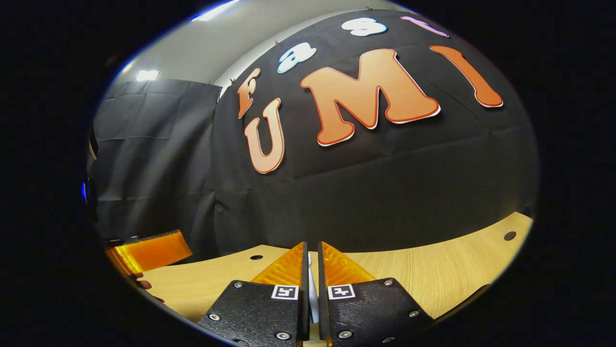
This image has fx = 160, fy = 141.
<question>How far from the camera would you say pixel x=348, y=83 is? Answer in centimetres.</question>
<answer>Looks like 36.9 cm.</answer>
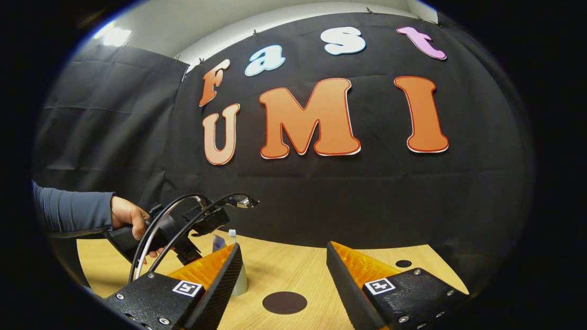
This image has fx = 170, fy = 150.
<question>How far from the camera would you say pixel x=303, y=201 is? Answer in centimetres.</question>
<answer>Looks like 61.0 cm.</answer>
